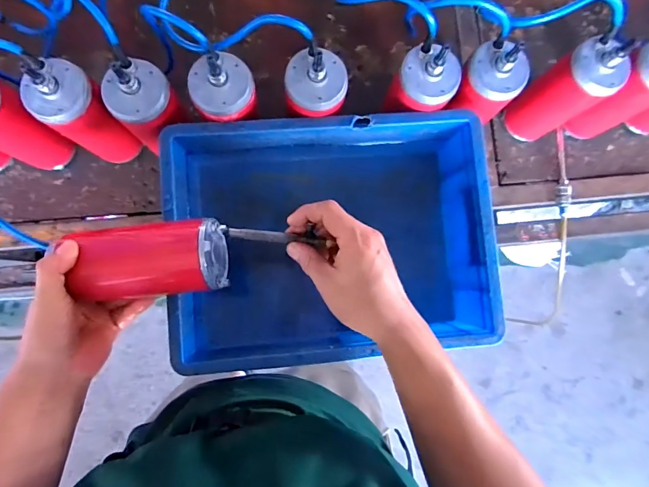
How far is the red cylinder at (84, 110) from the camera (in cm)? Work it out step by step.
Edge pixels: (22, 70), (141, 146)
Real span ≈ 18.7 cm
Apparent span = sqrt((141 - 22)^2 + (146 - 70)^2) = 141 px
Focal length ≈ 400 px
Distance = focal length * real span / apparent span = 400 * 18.7 / 141 = 53.0 cm
